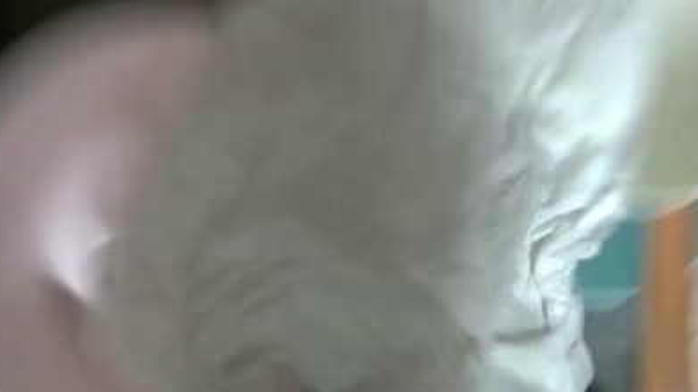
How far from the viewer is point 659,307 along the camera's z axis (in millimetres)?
160

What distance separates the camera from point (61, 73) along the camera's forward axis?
0.163 meters

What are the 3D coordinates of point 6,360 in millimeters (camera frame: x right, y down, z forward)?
(-96, 46, 153)

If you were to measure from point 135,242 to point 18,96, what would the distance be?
2.07 inches

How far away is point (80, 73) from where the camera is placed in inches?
6.47

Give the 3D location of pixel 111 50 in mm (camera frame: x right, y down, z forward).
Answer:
(-69, -42, 165)

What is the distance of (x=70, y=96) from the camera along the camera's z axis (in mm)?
165

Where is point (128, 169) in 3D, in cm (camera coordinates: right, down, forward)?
(-6.6, -0.8, 17.1)

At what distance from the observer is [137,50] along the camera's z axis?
0.546 ft

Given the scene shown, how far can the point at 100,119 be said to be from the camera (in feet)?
0.552

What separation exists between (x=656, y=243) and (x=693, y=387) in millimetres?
41

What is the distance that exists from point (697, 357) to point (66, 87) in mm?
194

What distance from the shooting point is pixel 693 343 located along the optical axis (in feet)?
0.530

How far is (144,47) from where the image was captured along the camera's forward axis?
0.547 ft

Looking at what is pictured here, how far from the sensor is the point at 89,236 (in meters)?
0.168

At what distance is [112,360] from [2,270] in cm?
4.1
